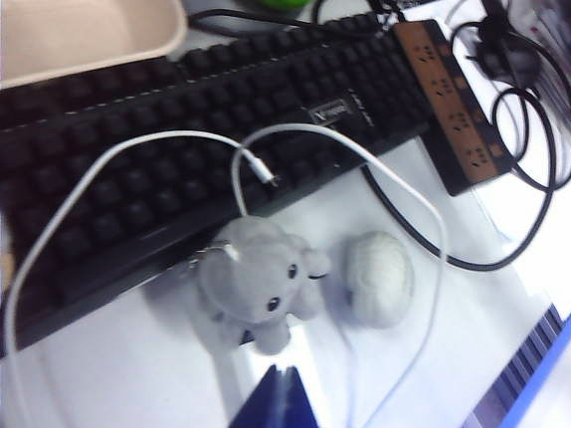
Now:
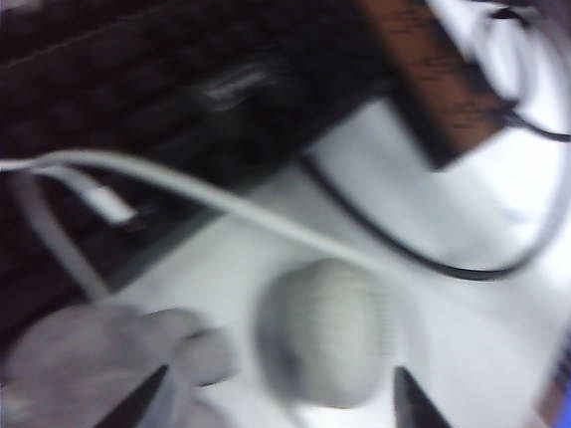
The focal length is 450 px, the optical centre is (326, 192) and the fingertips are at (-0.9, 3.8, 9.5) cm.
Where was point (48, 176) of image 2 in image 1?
[232, 146]
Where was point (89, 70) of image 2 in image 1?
[255, 87]
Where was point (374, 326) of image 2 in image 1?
[406, 274]
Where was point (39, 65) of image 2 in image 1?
[230, 78]
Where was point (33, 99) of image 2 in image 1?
[226, 99]
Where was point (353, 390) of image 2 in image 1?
[392, 311]
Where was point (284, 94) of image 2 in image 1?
[359, 122]
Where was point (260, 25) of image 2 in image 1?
[353, 75]
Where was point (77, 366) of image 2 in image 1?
[265, 238]
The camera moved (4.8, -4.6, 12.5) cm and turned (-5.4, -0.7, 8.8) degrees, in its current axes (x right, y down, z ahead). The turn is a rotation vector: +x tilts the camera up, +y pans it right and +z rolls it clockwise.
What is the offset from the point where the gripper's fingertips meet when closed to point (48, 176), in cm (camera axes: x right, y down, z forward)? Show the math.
Match in image 1: (232, 146)
Lens distortion: small
Without the rotation = (232, 146) rotated by (5.4, 0.7, -8.8) degrees = (227, 118)
Disparity in x = 227 − 48 = 179 px
Pixels from centre = 227 − 326 = -99 px
Depth = (focal length × move right − pixels from centre × move ahead) / disparity = (450 × 4.8 − (-99) × 12.5) / 179 = (2160 − (-1237.5)) / 179 = 3397.5 / 179 = 19.0 cm
Right of the camera = (x − centre x) × depth / focal length = (48 − 326) × 19.0 / 450 = -11.7 cm
Down from the camera = (y − centre y) × depth / focal length = (176 − 192) × 19.0 / 450 = -0.7 cm
Offset = (right, down, depth) − fingertips = (-11.7, -0.7, 19.0) − (-0.9, 3.8, 9.5) = (-10.8, -4.5, 9.5) cm
Between the fingers? no
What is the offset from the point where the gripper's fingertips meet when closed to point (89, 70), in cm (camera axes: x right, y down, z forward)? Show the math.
Match in image 1: (255, 87)
Lens distortion: small
Without the rotation = (255, 87) rotated by (5.4, 0.7, -8.8) degrees = (240, 54)
Disparity in x = 240 − 89 = 151 px
Pixels from centre = 240 − 326 = -86 px
Depth = (focal length × move right − pixels from centre × move ahead) / disparity = (450 × 4.8 − (-86) × 12.5) / 151 = (2160 − (-1075)) / 151 = 3235 / 151 = 21.4 cm
Right of the camera = (x − centre x) × depth / focal length = (89 − 326) × 21.4 / 450 = -11.3 cm
Down from the camera = (y − centre y) × depth / focal length = (70 − 192) × 21.4 / 450 = -5.8 cm
Offset = (right, down, depth) − fingertips = (-11.3, -5.8, 21.4) − (-0.9, 3.8, 9.5) = (-10.4, -9.6, 11.9) cm
Between the fingers? no
